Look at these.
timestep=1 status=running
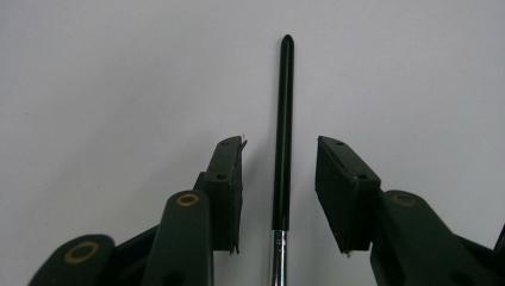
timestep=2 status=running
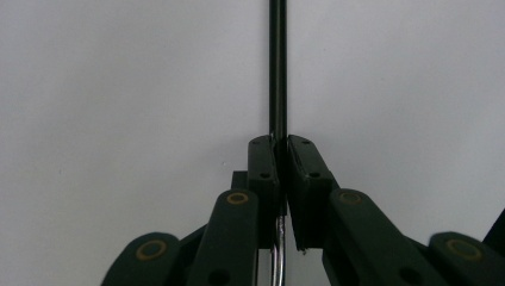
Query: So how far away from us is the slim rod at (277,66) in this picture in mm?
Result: 106 millimeters
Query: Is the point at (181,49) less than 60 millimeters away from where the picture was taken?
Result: no
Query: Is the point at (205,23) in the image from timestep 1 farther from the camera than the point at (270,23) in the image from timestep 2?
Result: yes
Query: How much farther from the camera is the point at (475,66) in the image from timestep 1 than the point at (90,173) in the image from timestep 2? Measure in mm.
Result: 31 millimeters
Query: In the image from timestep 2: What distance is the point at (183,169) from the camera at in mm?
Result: 110 millimeters
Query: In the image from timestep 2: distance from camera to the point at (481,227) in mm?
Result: 108 millimeters
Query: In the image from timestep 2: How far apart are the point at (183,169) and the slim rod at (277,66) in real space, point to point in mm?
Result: 58 millimeters
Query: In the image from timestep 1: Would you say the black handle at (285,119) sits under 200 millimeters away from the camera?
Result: yes
